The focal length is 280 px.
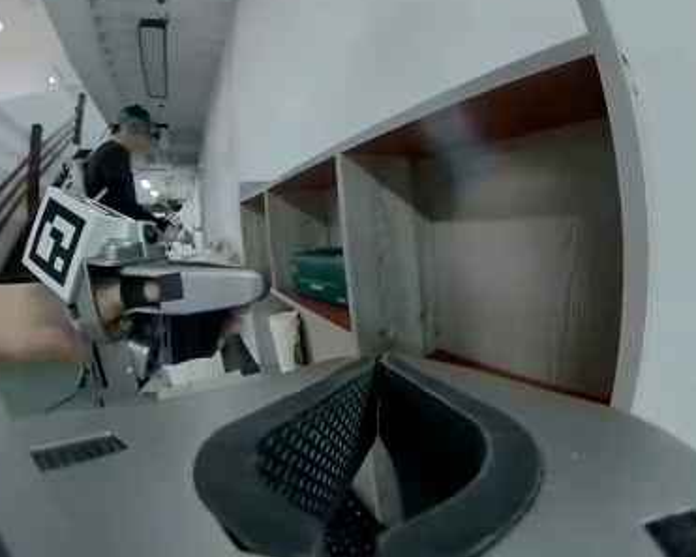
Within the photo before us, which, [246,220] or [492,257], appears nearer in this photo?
[492,257]

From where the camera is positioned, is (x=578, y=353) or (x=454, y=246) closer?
(x=578, y=353)

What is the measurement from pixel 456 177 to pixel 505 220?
8.2 centimetres

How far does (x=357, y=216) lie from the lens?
1.007ft

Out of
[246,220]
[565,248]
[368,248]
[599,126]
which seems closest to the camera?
[599,126]

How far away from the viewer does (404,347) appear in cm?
36.0

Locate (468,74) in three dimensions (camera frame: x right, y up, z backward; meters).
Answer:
(0.135, 0.230, -0.249)

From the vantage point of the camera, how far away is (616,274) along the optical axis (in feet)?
0.614

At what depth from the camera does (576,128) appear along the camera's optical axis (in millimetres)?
178

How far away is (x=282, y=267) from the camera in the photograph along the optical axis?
0.588m

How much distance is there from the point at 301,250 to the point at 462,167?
383mm

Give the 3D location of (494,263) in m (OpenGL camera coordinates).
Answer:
(0.164, 0.012, -0.296)

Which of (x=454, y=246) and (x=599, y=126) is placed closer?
(x=599, y=126)

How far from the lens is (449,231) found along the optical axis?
1.108ft

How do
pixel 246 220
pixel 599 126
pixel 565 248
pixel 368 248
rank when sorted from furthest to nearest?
pixel 246 220 > pixel 368 248 > pixel 565 248 > pixel 599 126

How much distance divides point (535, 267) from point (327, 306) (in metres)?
0.290

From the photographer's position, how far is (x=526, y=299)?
27.3 centimetres

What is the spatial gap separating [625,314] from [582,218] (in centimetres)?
14.1

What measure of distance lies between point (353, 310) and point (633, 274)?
0.261 meters

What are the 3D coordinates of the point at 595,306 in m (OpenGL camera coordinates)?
(0.226, -0.039, -0.211)

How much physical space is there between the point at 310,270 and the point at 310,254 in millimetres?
32

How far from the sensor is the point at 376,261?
0.327 m

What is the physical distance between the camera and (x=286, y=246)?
58.4 cm
